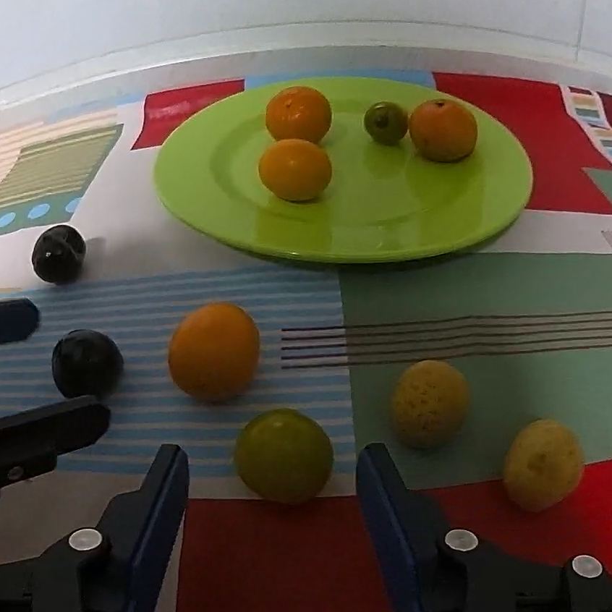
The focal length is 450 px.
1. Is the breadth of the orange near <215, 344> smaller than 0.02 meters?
no
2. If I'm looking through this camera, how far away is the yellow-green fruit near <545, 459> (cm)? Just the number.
10.5
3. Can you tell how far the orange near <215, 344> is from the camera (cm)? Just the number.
14.3
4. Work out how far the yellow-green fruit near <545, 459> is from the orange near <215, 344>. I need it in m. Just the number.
0.107
